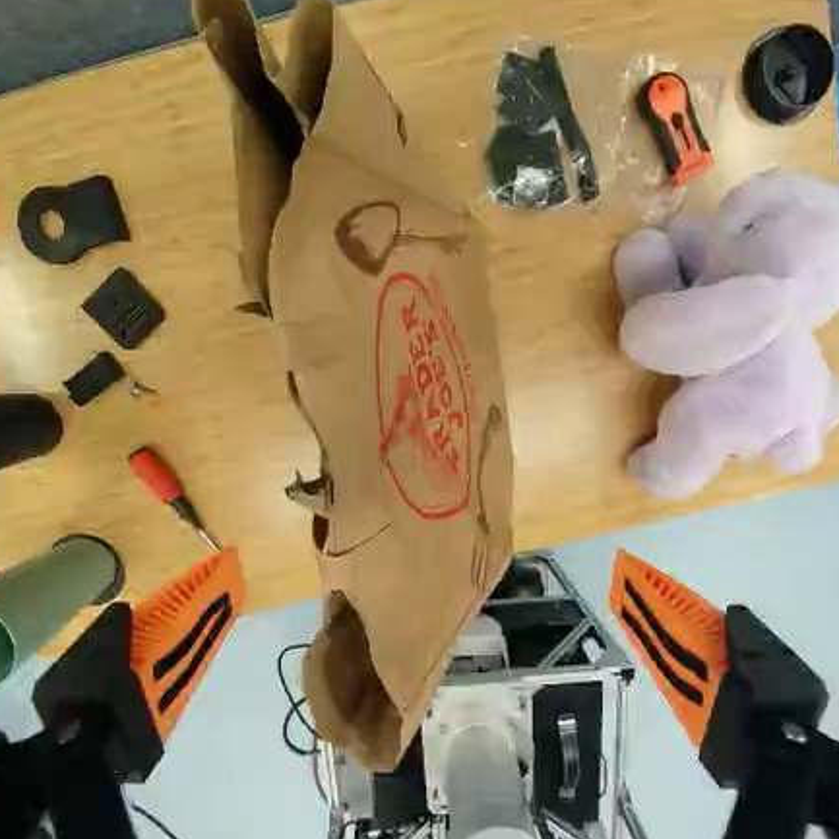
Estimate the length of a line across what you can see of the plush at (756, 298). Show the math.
Actual size ≈ 24.2 cm
Edges: (747, 181), (768, 453)
Apparent size = √((768 − 747)² + (453 − 181)²) = 273 px
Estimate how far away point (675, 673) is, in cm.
13.6
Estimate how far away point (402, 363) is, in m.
0.32
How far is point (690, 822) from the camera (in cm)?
156.7
